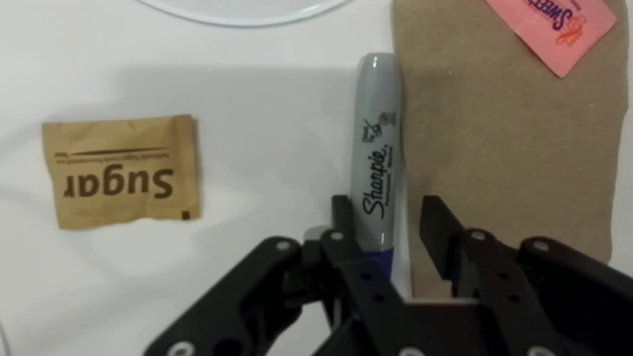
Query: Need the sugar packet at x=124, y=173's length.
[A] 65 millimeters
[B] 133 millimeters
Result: A
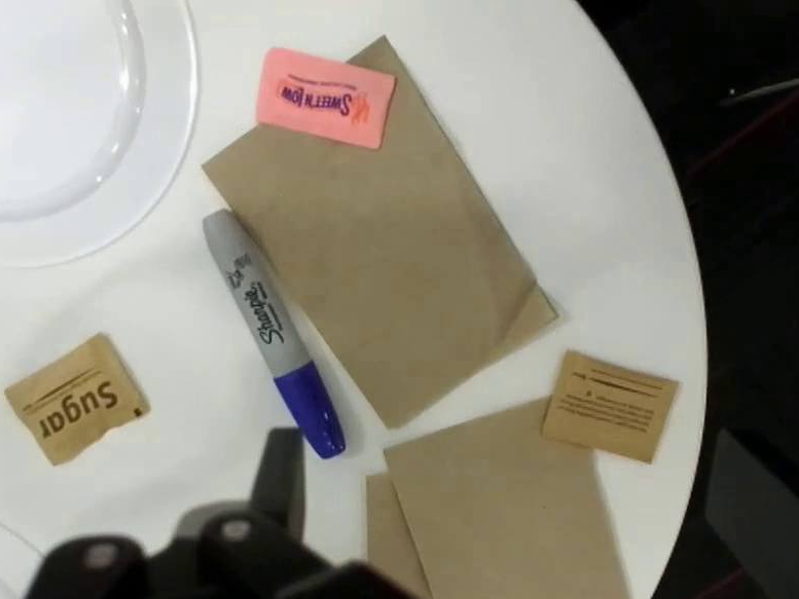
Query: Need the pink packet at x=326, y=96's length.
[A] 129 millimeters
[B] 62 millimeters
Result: B
